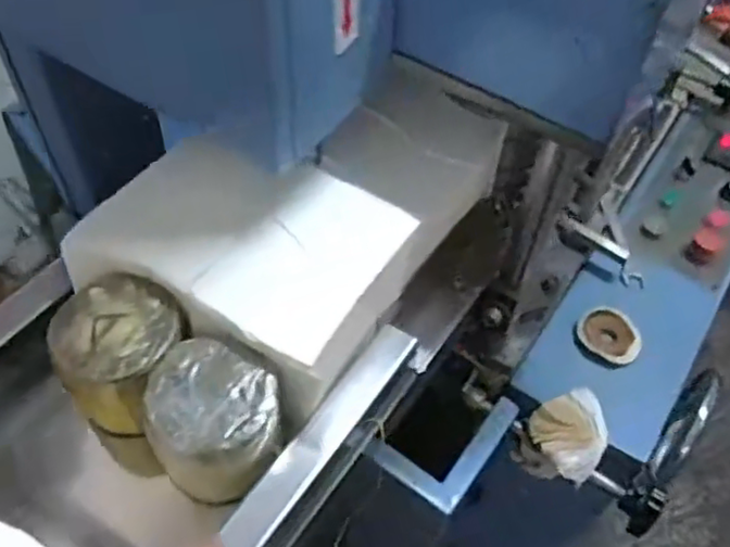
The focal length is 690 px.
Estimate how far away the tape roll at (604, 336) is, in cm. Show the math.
Opposite edges: (579, 318), (640, 351)
True span ~ 8.2 cm
Apparent span = sqrt((640 - 579)**2 + (351 - 318)**2) = 69 px
Depth = focal length * true span / apparent span = 690 * 8.2 / 69 = 82.0 cm
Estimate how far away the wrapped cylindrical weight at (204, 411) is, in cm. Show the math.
Opposite edges: (212, 338), (212, 505)
True span ~ 12.6 cm
Apparent span = 505 - 338 = 167 px
Depth = focal length * true span / apparent span = 690 * 12.6 / 167 = 52.1 cm
